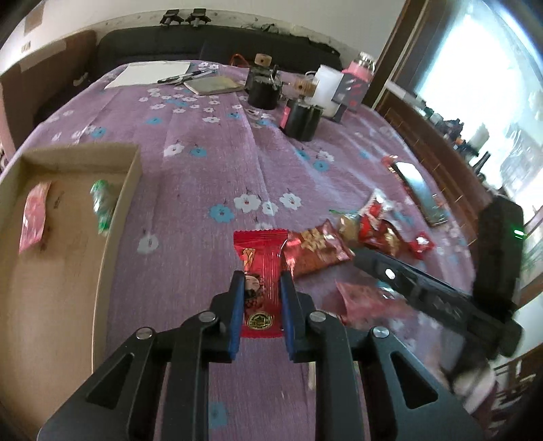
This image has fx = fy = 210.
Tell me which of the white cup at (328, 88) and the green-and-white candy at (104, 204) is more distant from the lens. the white cup
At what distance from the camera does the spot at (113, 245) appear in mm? 126 millimeters
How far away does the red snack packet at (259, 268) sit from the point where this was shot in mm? 120 millimeters
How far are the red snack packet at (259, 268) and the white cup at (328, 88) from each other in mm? 411 millimeters
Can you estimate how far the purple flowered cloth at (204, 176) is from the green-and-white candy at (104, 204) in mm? 109 millimeters
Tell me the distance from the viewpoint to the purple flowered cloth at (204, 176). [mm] 216 millimeters
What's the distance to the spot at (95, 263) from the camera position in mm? 129 millimeters
